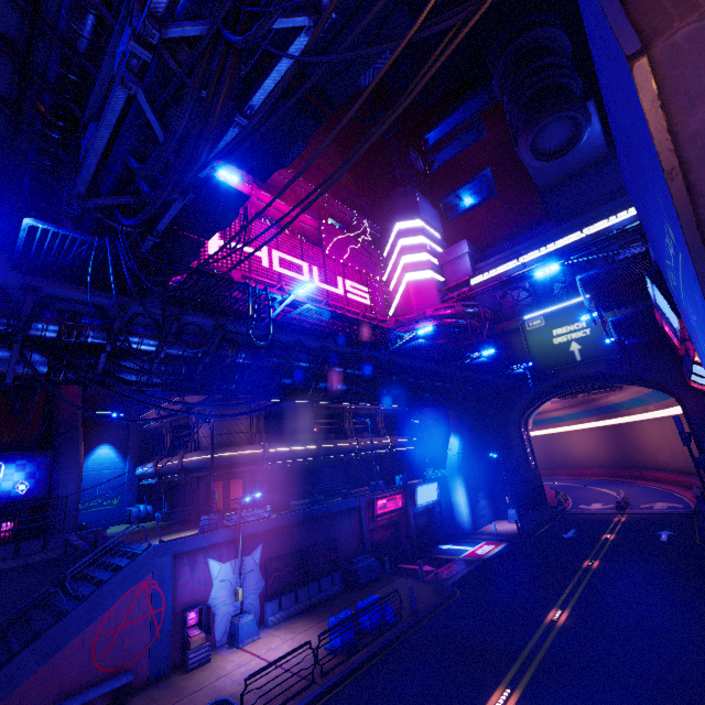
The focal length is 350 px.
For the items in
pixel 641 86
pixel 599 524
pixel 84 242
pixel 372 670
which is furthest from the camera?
pixel 599 524

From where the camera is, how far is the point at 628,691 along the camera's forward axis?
10.1 m

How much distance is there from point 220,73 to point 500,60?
45.5 meters

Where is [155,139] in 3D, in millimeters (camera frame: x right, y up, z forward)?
(-4293, 4653, 7695)

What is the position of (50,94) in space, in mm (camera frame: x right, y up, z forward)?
(-8250, 7048, 9617)

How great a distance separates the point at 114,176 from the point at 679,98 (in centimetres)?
1082

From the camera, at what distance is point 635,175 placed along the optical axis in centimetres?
701

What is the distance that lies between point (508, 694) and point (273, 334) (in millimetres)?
13808

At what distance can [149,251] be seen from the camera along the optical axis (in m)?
19.0

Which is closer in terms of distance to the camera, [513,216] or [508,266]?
[508,266]

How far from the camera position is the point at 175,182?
6.18 meters

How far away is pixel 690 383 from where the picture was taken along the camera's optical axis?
25844 mm

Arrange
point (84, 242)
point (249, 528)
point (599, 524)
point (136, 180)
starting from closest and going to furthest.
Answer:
point (136, 180) → point (84, 242) → point (249, 528) → point (599, 524)

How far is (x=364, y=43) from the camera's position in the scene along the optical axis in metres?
10.8

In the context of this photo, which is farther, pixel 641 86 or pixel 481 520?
pixel 481 520

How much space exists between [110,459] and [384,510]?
2388 cm

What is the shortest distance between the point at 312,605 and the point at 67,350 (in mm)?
16888

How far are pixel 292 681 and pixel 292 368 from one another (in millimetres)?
11278

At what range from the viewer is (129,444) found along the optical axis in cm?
3131

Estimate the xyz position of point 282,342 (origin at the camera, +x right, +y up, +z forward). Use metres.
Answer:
(-2.95, 0.44, 14.84)

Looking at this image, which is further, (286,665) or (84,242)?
(286,665)

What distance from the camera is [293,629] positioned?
1619 cm

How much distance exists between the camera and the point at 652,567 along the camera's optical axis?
1845 centimetres
